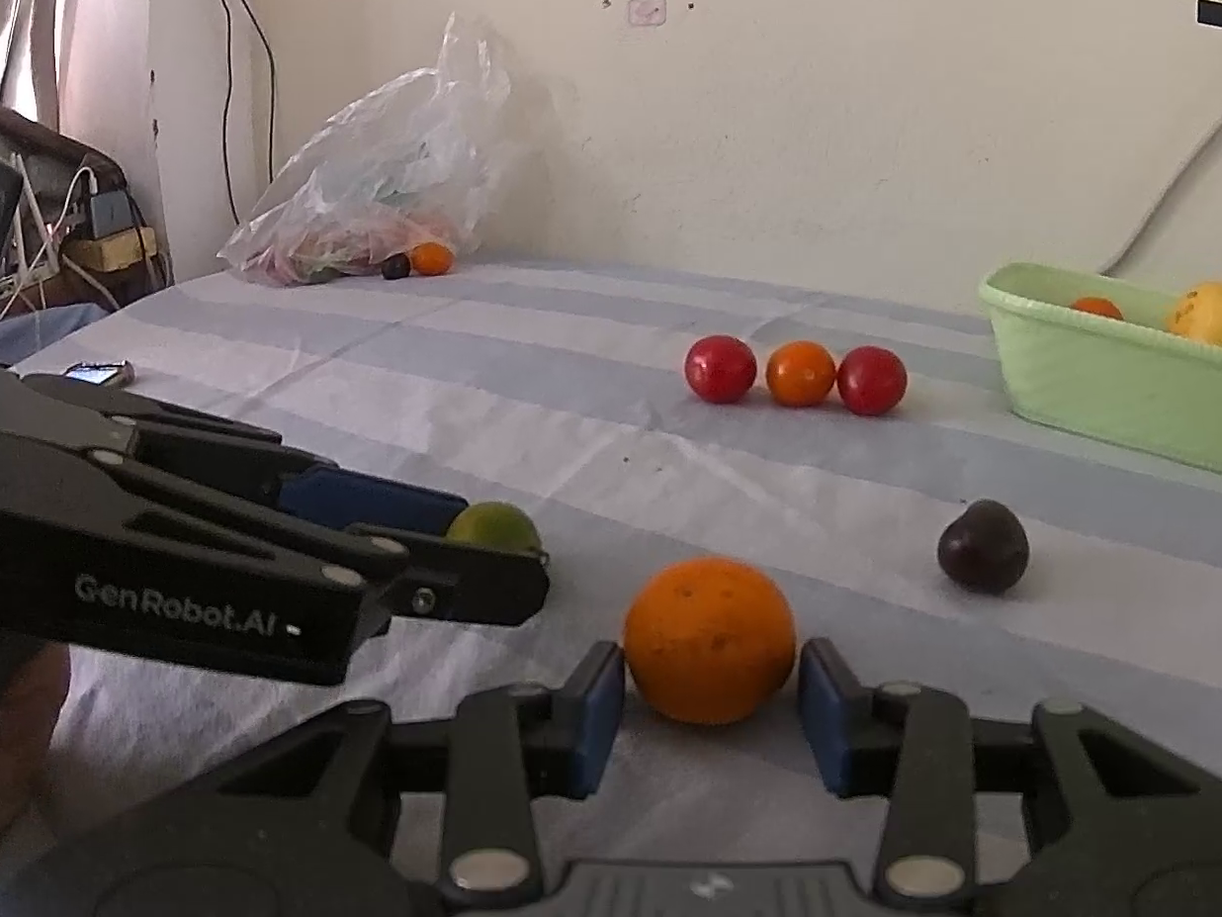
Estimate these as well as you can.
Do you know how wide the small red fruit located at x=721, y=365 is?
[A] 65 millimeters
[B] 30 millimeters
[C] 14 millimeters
B
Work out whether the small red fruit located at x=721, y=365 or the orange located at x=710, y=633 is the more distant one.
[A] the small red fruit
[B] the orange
A
